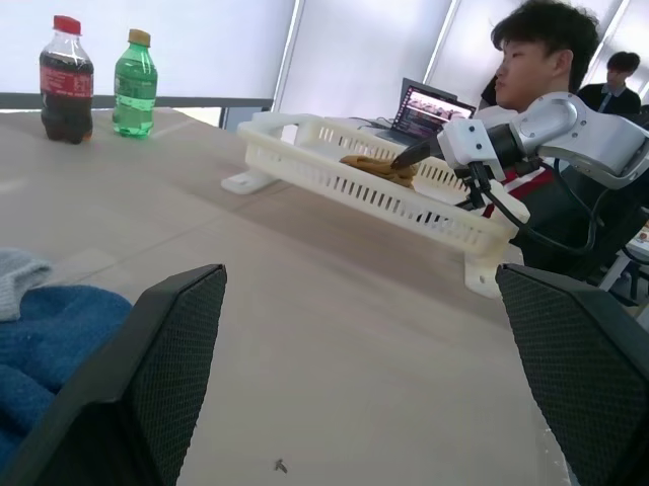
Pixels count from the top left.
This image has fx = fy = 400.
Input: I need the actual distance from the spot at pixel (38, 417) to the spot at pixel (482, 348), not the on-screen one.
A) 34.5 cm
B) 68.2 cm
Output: A
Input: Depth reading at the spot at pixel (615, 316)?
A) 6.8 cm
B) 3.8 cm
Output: A
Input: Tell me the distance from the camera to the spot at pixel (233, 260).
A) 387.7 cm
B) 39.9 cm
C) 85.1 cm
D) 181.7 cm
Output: B
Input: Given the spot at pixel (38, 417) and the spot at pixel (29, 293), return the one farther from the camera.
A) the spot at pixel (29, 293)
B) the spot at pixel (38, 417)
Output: A
